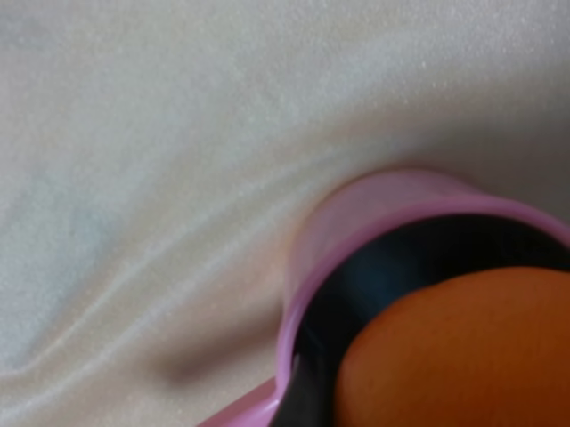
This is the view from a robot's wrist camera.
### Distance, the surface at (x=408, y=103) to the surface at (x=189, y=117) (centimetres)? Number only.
7.4

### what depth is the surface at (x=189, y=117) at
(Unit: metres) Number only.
0.182

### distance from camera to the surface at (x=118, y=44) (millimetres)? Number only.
175

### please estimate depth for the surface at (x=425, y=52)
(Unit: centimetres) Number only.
18.0

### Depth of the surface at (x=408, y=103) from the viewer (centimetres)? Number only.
18.4

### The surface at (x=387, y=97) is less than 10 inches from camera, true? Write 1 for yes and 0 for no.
1

